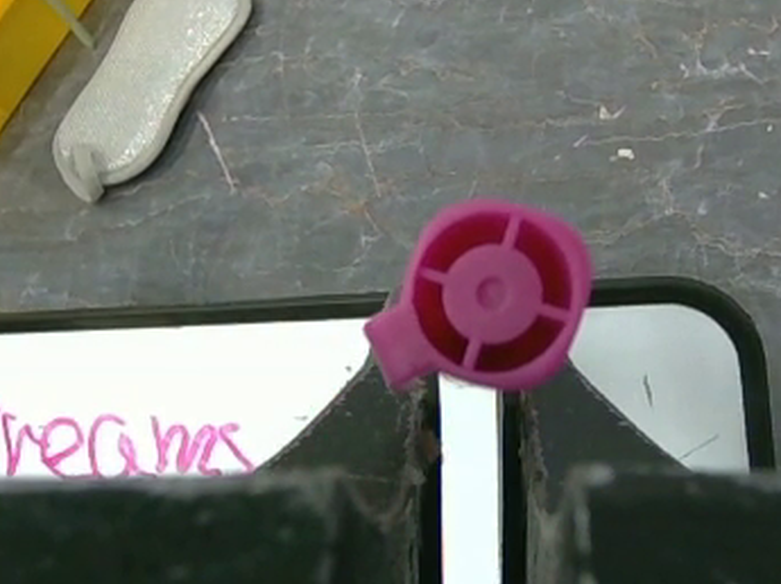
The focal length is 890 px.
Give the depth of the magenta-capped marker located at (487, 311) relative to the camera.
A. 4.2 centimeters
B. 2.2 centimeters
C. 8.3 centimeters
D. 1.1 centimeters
C

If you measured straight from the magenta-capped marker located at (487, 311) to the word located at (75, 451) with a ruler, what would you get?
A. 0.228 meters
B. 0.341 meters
A

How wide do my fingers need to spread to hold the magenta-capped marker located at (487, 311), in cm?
1.7 centimeters

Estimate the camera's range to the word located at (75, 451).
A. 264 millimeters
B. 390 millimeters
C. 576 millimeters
A

